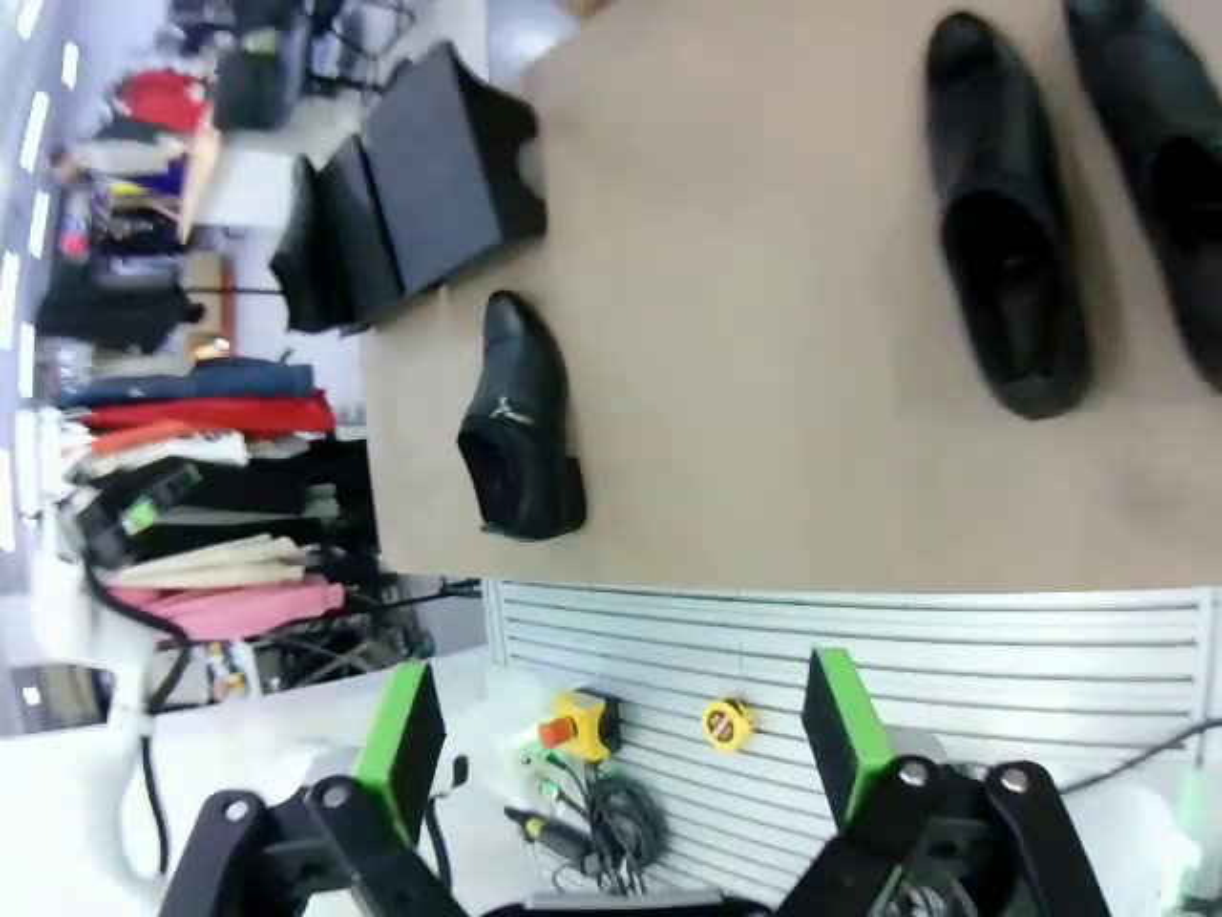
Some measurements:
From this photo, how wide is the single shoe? About 0.108 m.
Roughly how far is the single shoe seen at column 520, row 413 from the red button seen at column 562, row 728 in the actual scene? About 0.443 m.
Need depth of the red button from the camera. About 0.866 m.
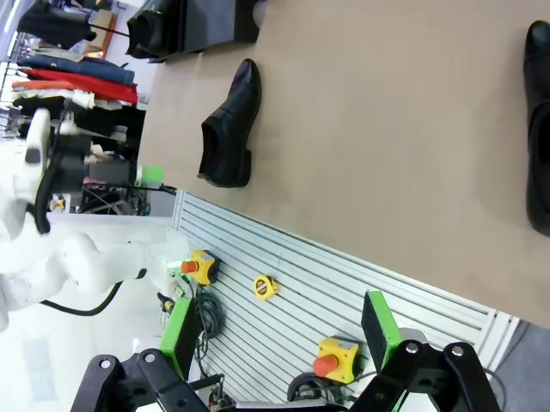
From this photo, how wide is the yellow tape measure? About 0.064 m.
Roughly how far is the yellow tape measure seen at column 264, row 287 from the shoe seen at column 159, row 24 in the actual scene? About 0.739 m.
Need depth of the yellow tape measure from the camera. About 0.751 m.
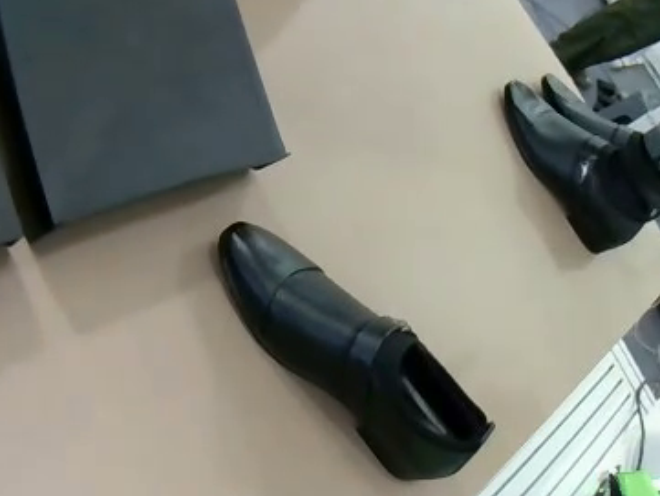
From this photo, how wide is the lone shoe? About 0.077 m.
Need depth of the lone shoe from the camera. About 0.500 m.
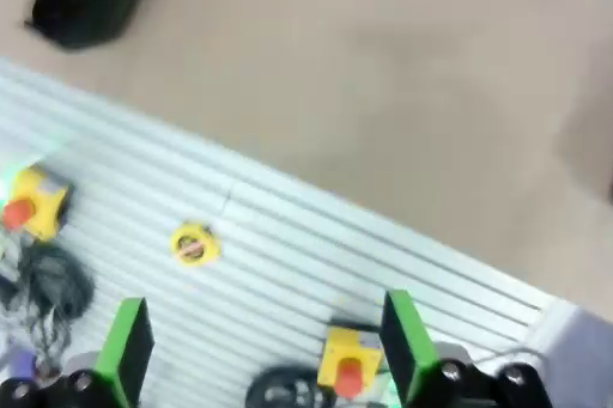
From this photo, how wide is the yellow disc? About 0.061 m.
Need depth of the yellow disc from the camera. About 0.562 m.
